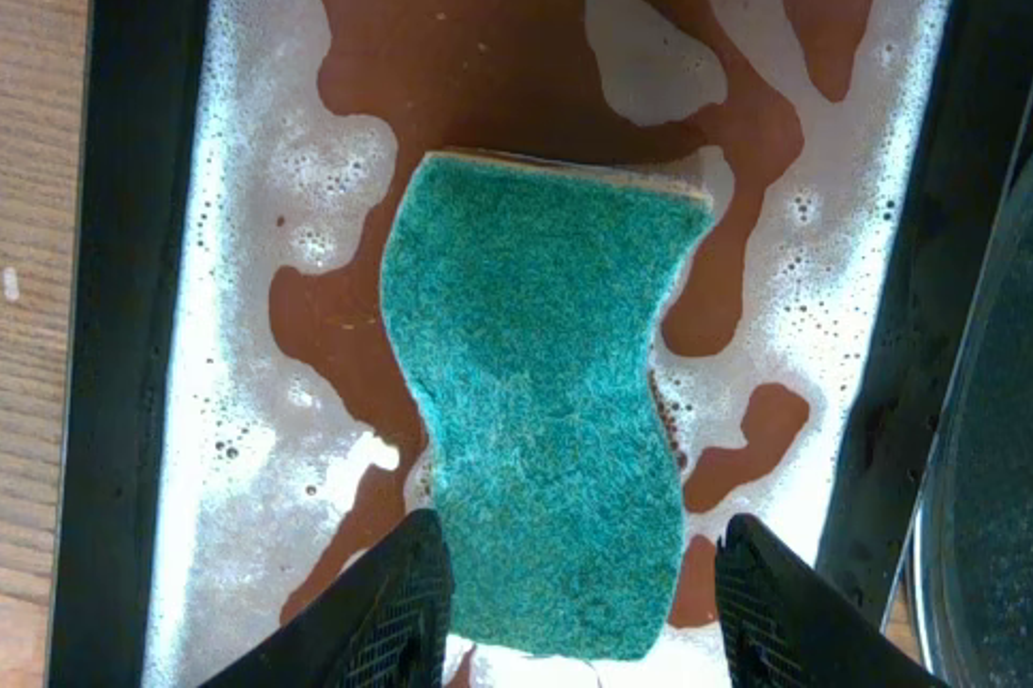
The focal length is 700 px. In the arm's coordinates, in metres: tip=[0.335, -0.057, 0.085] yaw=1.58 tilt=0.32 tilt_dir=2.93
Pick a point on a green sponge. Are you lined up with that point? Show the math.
Green sponge: pixel (534, 389)
Spot straight below the gripper: (560, 412)
Offset right in the picture ≈ -0.006 m
Offset up in the picture ≈ 0.005 m
Picture right, in the arm's axes = (cos(yaw), sin(yaw)) = (cos(1.58), sin(1.58)) = (-0.009, 1.000)
Picture up, in the arm's axes = (-sin(yaw), cos(yaw)) = (-1.000, -0.009)
Move = offset right × picture right + offset up × picture up = -0.006 × (-0.009, 1.000) + 0.005 × (-1.000, -0.009) = (-0.005, -0.006) m
Target = tip + move = (0.335, -0.057) + (-0.005, -0.006) = (0.330, -0.063) m
Distance to move = √((-0.005)² + (-0.006)²) = 0.008 m
Lined up (within 0.02 m)? 0.008 < 0.02, so yes
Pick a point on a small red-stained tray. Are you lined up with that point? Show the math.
Small red-stained tray: pixel (150, 240)
Spot straight below the gripper: (560, 412)
Offset right in the picture ≈ -0.099 m
Offset up in the picture ≈ 0.037 m
Picture right, in the arm's axes = (cos(yaw), sin(yaw)) = (cos(1.58), sin(1.58)) = (-0.009, 1.000)
Picture up, in the arm's axes = (-sin(yaw), cos(yaw)) = (-1.000, -0.009)
Move = offset right × picture right + offset up × picture up = -0.099 × (-0.009, 1.000) + 0.037 × (-1.000, -0.009) = (-0.036, -0.099) m
Target = tip + move = (0.335, -0.057) + (-0.036, -0.099) = (0.299, -0.156) m
Distance to move = √((-0.036)² + (-0.099)²) = 0.105 m
Lined up (within 0.02 m)? 0.105 ≥ 0.02, so no
